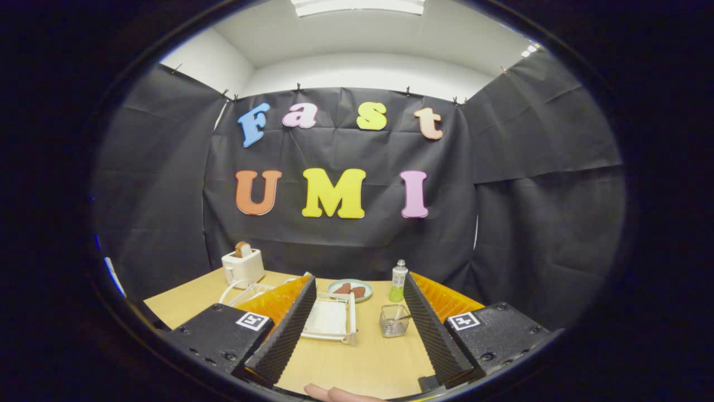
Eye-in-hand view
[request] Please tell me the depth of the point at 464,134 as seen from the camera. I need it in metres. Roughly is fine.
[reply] Maybe 0.99 metres.
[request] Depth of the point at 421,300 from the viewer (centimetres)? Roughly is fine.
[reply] Depth: 9 centimetres.
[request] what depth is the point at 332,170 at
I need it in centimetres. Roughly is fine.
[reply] Roughly 97 centimetres.
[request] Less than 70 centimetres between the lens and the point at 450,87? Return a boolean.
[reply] False
